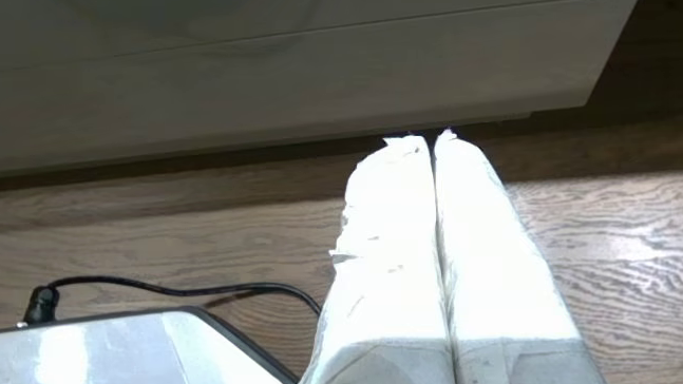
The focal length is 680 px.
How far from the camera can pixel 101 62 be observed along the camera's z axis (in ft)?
1.939

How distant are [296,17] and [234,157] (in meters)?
0.407

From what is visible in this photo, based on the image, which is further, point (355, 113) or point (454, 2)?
point (355, 113)

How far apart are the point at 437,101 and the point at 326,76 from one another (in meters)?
0.138

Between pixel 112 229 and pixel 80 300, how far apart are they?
10.0 centimetres

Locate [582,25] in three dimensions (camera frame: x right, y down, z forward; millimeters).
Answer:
(205, -141, 572)

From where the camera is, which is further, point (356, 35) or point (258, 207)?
point (258, 207)

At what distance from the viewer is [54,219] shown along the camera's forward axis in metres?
0.936

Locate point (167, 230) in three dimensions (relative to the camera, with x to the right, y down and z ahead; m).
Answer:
(-0.228, 0.051, 0.906)

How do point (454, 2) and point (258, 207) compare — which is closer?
point (454, 2)

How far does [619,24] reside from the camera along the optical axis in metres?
0.569

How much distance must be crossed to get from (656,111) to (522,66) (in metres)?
0.291

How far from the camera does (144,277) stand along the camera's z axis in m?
0.896

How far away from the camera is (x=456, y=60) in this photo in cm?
62.1

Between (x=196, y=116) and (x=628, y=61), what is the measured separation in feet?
1.770

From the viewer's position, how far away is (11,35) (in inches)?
21.11

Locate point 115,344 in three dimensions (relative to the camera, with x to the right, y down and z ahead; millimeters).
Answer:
(-201, 136, 613)

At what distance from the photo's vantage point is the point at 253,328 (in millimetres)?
856

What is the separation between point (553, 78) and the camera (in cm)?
67.7

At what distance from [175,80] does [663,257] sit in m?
0.587

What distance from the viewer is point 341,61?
616mm
